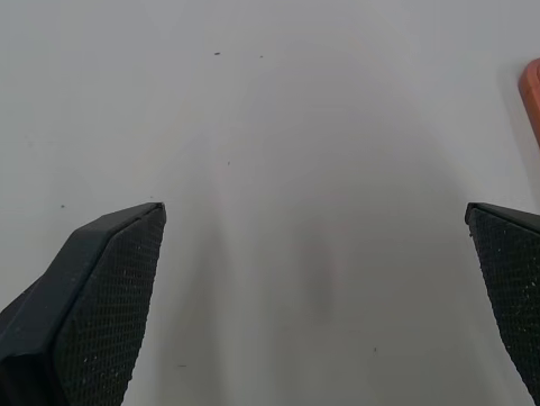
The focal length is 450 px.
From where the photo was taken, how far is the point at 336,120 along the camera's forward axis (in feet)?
0.556

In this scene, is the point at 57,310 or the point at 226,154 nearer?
the point at 57,310

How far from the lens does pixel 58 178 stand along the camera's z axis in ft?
0.518

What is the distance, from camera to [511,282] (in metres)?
0.084

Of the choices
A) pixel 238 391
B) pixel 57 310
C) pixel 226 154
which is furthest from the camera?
pixel 226 154

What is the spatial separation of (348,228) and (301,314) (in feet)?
0.106

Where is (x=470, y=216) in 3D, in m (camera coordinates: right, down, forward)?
(0.046, 0.003, 0.101)

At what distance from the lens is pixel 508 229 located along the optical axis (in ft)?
0.278

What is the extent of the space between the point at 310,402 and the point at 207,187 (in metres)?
0.076

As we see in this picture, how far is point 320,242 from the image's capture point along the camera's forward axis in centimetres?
14.3

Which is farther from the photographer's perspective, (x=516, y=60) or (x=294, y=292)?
(x=516, y=60)

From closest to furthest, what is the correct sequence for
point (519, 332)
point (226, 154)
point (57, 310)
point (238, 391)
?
1. point (57, 310)
2. point (519, 332)
3. point (238, 391)
4. point (226, 154)

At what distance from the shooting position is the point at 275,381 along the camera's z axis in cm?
12.2

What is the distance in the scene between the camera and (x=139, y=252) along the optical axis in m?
0.088

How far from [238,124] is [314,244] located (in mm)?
58

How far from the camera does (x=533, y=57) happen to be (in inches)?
7.60

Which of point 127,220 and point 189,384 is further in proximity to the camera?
point 189,384

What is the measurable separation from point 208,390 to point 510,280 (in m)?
0.081

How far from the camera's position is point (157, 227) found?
0.330ft

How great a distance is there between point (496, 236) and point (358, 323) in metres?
0.052

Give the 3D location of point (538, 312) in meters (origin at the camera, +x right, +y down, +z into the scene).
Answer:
(0.046, 0.019, 0.075)

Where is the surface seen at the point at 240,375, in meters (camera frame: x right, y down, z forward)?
(-0.008, 0.047, 0.123)
